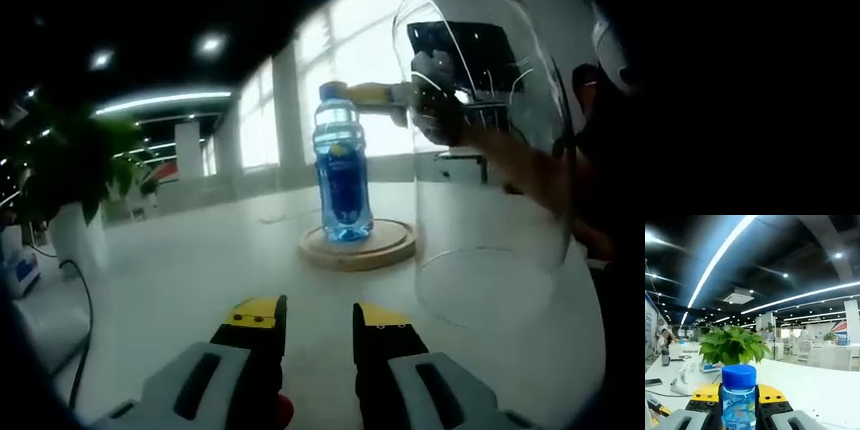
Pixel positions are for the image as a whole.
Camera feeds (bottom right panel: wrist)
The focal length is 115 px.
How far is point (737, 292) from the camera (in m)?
3.852
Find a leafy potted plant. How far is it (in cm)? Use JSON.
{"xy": [732, 346], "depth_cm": 52.8}
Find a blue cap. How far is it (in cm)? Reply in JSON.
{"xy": [738, 376], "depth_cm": 10.4}
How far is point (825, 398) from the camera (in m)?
0.304
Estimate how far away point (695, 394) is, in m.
0.080
